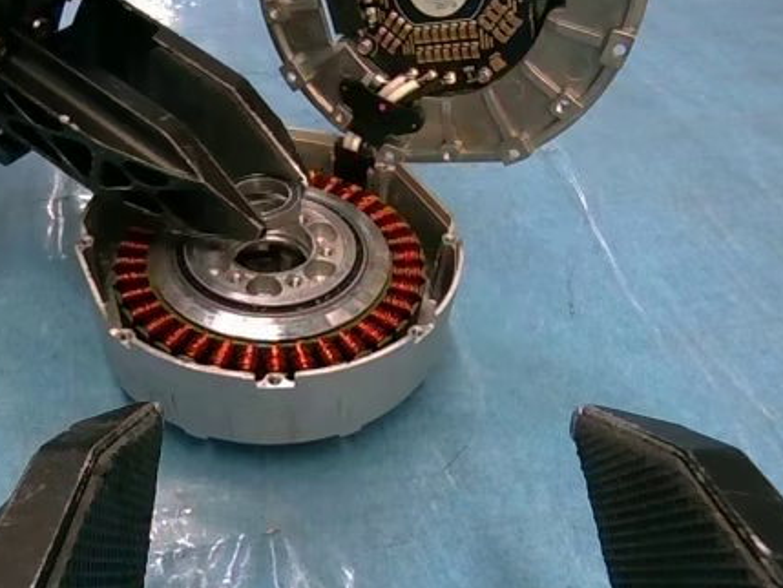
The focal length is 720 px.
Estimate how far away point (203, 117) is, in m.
0.182
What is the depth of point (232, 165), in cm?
18.6
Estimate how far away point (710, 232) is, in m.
0.232
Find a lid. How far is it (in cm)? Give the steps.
Pixel: (501, 24)
Opposite edges: (274, 41), (634, 41)
Span in the image = 634 - 274 = 360 px
True span ≈ 8.6 cm
Depth = focal length · true span / span in the image = 720 · 8.6 / 360 = 17.2 cm
